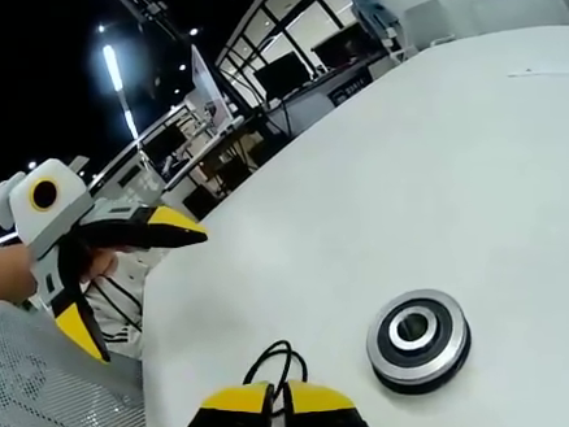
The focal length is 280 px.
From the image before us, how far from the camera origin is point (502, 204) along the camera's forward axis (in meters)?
0.127

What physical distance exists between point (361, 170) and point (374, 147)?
2.08 inches

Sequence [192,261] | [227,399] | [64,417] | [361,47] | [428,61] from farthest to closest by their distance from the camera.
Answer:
[361,47]
[428,61]
[192,261]
[64,417]
[227,399]

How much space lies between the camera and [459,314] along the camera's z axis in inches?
3.28

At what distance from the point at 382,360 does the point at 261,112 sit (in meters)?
0.748

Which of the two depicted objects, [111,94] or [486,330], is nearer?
[486,330]

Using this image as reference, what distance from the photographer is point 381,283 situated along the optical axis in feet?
0.475

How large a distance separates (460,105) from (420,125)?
63mm

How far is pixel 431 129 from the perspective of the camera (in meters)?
0.261

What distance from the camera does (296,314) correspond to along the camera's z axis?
0.165 metres

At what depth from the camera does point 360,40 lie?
2.053 metres

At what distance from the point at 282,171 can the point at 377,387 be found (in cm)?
40.0

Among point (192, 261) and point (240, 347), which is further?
point (192, 261)

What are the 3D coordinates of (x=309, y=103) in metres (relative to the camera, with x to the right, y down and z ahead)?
(0.206, -0.879, 2.053)

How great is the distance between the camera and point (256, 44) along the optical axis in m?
3.981

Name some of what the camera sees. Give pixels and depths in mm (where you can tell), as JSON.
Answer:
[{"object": "loose black rubber ring", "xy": [279, 360]}, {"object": "metal wheel", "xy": [420, 338], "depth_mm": 85}]

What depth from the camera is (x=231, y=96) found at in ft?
2.473

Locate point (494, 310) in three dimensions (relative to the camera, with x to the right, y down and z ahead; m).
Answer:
(0.091, 0.037, 0.087)
